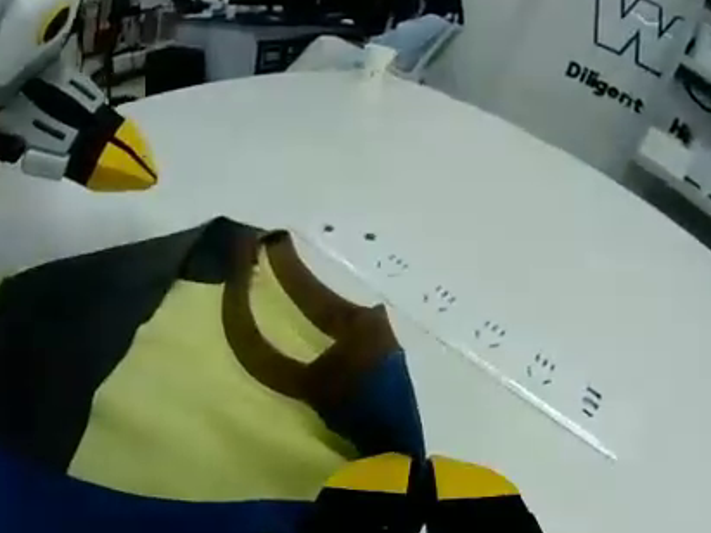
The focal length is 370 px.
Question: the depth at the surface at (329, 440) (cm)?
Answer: 15.3 centimeters

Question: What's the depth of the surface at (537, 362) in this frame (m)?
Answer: 0.214 meters

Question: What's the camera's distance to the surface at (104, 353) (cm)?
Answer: 16.7 centimeters

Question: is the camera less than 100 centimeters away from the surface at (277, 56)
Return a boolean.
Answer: false

